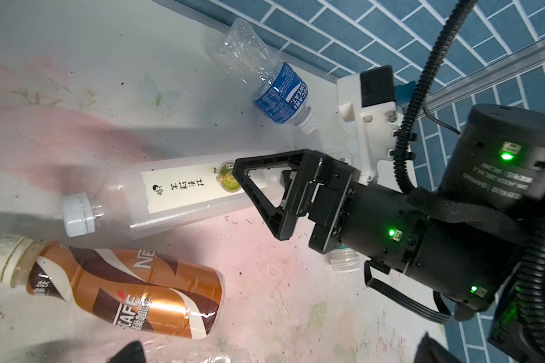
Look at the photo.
> If this photo were flipped top-to-bottom, on which side of centre would the beige cap at [4, 255] be: right or left? Answer in JSON.
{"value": "left"}
> The beige cap at [4, 255] would vanish from the frame earliest under a pan in which direction, left or right? Answer in JSON.
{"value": "right"}
